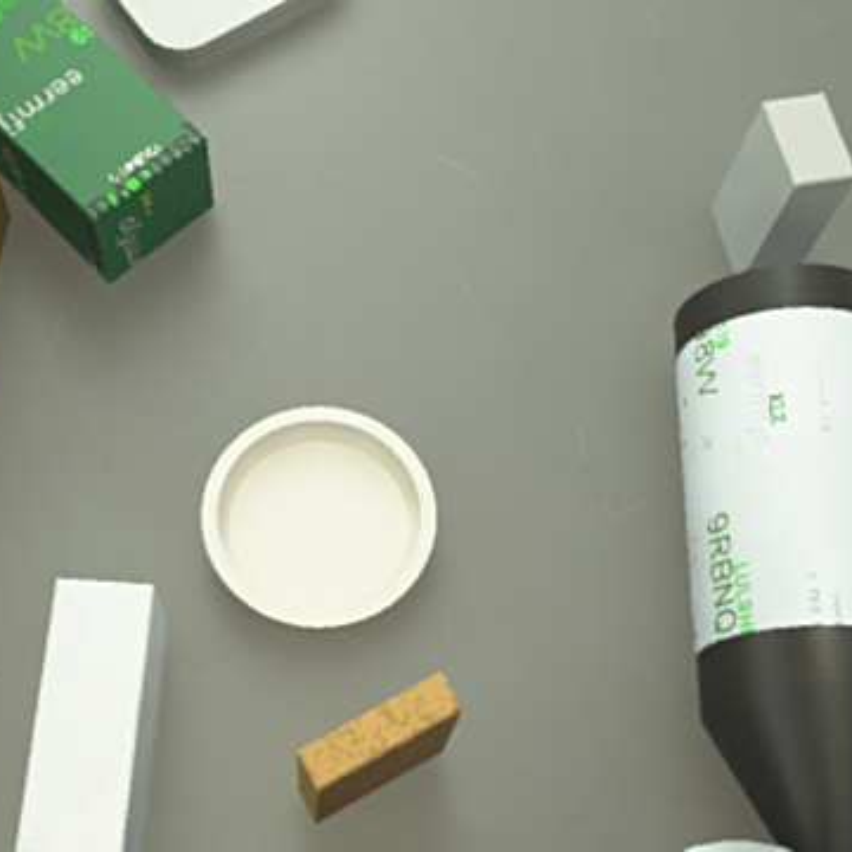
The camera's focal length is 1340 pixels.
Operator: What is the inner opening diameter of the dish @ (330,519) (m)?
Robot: 0.064
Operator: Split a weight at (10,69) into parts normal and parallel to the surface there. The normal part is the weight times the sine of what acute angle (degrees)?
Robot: 90
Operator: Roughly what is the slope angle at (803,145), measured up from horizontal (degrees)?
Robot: 0
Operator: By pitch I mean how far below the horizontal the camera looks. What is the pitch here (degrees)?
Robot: 65
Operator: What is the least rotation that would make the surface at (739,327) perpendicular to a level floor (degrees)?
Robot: 49
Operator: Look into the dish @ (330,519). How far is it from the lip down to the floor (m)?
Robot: 0.009
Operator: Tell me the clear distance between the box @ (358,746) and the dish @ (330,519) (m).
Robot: 0.033
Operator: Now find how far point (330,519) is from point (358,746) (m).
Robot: 0.101
